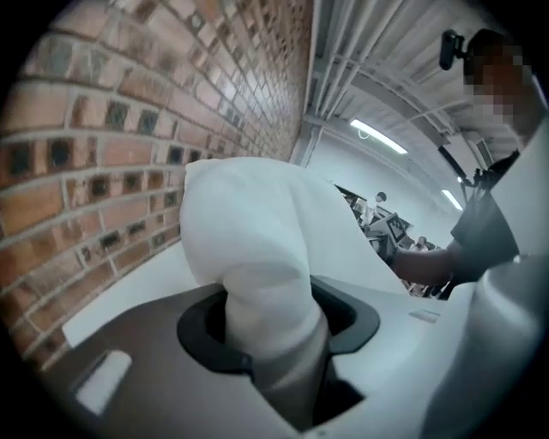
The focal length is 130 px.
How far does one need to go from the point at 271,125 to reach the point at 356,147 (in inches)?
119.79

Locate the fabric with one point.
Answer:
[257, 283]

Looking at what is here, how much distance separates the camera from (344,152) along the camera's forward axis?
299.9 centimetres

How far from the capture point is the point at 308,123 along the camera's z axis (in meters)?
2.63

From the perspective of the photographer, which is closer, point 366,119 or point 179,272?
point 179,272

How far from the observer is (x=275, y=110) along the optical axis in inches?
30.56

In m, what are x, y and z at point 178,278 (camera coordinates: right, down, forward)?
(-0.268, 0.169, 0.290)

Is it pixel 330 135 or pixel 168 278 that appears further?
pixel 330 135

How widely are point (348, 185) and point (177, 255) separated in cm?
380.8

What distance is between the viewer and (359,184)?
3.17 m

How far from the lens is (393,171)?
115.08 inches

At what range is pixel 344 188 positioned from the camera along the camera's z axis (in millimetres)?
3255

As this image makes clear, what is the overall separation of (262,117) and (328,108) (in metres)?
2.27

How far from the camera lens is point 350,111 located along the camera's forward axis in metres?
2.11

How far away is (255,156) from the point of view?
837 mm

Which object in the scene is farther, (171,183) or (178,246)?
(178,246)

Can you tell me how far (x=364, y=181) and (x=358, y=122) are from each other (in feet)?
5.86

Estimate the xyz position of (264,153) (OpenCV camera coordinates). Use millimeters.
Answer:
(-93, -528, 1012)
